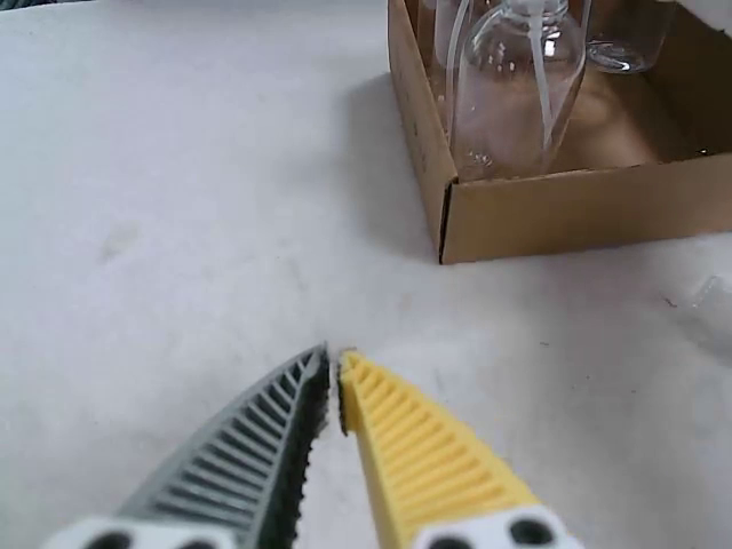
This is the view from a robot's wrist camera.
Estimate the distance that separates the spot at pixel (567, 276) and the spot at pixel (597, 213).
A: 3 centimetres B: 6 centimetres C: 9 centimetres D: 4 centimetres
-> A
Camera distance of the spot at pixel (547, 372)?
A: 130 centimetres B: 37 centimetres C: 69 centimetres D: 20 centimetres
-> D
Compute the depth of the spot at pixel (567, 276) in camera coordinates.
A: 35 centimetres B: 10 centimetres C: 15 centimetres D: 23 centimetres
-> D
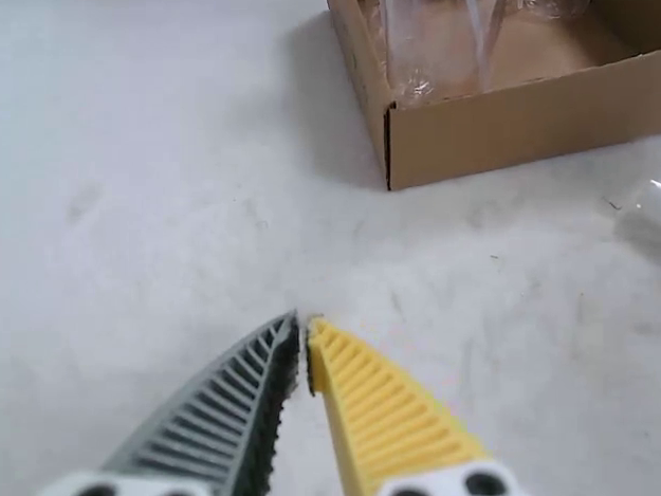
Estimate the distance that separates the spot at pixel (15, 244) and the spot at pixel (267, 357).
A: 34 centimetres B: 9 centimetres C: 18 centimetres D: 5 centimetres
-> C
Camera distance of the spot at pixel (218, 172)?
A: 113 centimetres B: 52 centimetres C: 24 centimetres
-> C
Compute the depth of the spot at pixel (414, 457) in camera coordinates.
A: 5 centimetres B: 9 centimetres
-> B
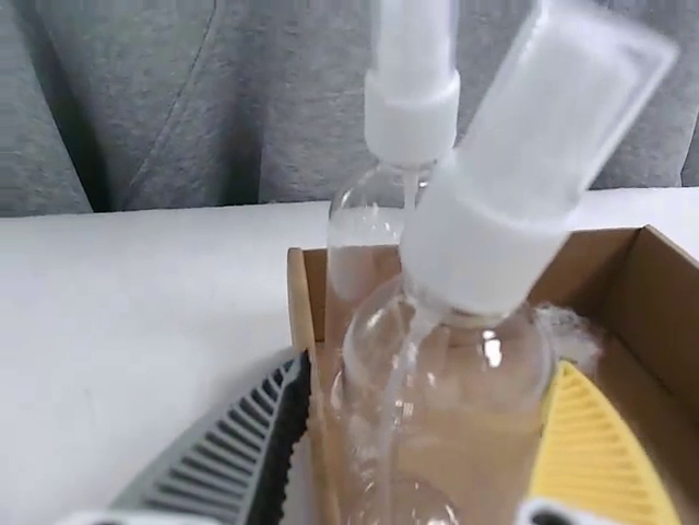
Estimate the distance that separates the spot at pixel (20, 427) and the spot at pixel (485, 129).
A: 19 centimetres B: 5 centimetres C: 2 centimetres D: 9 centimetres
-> A
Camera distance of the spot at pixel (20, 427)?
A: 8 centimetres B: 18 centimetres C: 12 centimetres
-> B
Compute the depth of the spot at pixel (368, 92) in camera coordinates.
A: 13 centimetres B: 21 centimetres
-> A
